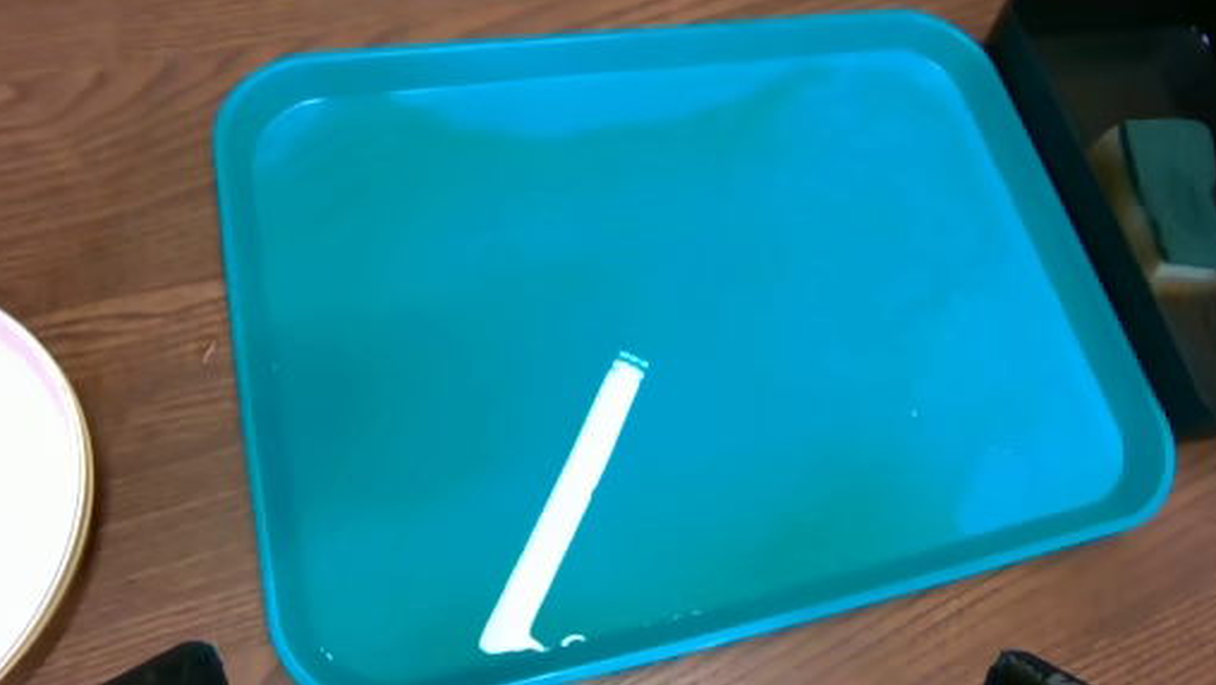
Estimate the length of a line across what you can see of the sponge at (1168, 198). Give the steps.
True span ~ 9.9 cm
Edges: (1140, 120), (1202, 291)
Apparent span = sqrt((1202 - 1140)**2 + (291 - 120)**2) = 182 px
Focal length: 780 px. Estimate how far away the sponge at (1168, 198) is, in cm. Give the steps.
Distance from the camera = focal length * true span / apparent span = 780 * 9.9 / 182 = 42.4 cm
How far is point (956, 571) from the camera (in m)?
0.33
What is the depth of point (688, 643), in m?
0.30
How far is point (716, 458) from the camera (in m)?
0.34
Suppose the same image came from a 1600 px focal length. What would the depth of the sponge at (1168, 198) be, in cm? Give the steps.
Distance from the camera = focal length * true span / apparent span = 1600 * 9.9 / 182 = 87.0 cm
